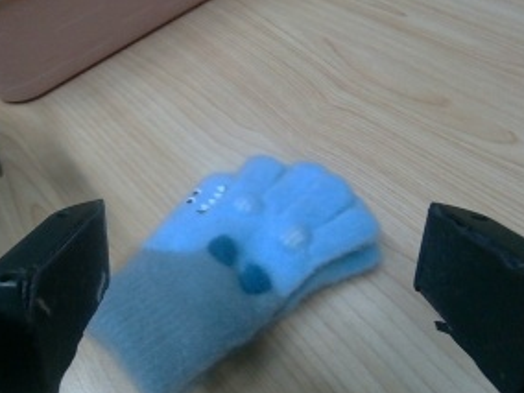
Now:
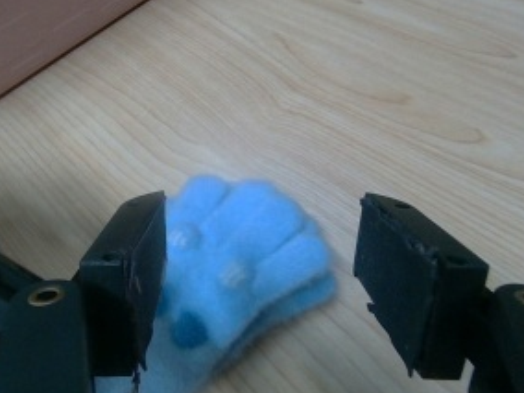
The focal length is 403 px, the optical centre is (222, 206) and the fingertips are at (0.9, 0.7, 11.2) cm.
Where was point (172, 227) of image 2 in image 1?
[237, 196]
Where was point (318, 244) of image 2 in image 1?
[366, 217]
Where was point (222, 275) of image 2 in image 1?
[283, 237]
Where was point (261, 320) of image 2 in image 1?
[315, 276]
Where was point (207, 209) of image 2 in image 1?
[266, 183]
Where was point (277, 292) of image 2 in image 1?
[331, 253]
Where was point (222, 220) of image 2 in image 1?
[280, 193]
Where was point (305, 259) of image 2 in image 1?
[355, 228]
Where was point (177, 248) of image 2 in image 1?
[243, 212]
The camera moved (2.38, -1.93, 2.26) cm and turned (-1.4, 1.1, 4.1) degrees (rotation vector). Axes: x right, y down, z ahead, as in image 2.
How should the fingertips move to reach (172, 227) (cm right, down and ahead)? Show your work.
Same point in image 1: (237, 196)
Lens distortion: small
With the camera's turn undone = (237, 196) rotated by (1.4, -1.1, -4.1) degrees = (228, 185)
Disparity in x = 228 - 172 = 56 px
Pixels from centre = 228 - 222 = 6 px
Depth = (focal length × move right - pixels from centre × move ahead) / disparity = (403 × 2.38 - 6 × 2.26) / 56 = (959.14 - 13.56) / 56 = 945.58 / 56 = 16.9 cm
Right of the camera = (x - centre x) × depth / focal length = (172 - 222) × 16.9 / 403 = -2.1 cm
Down from the camera = (y - centre y) × depth / focal length = (227 - 206) × 16.9 / 403 = 0.9 cm
Offset = (right, down, depth) - fingertips = (-2.1, 0.9, 16.9) - (0.9, 0.7, 11.2) = (-3.0, 0.2, 5.7) cm
Between the fingers? no
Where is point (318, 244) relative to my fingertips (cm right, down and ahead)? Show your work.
Same point in image 1: (366, 217)
Lens distortion: small
With the camera's turn undone = (366, 217) rotated by (1.4, -1.1, -4.1) degrees = (357, 197)
Disparity in y = 197 - 244 = -47 px
Pixels from centre = 197 - 206 = -9 px
Depth = (focal length × move down - pixels from centre × move ahead) / disparity = (403 × (-1.93) - (-9) × 2.26) / (-47) = (-777.79 - (-20.34)) / (-47) = -757.45 / (-47) = 16.1 cm
Right of the camera = (x - centre x) × depth / focal length = (318 - 222) × 16.1 / 403 = 3.8 cm
Down from the camera = (y - centre y) × depth / focal length = (244 - 206) × 16.1 / 403 = 1.5 cm
Offset = (right, down, depth) - fingertips = (3.8, 1.5, 16.1) - (0.9, 0.7, 11.2) = (2.9, 0.8, 4.9) cm
Between the fingers? no
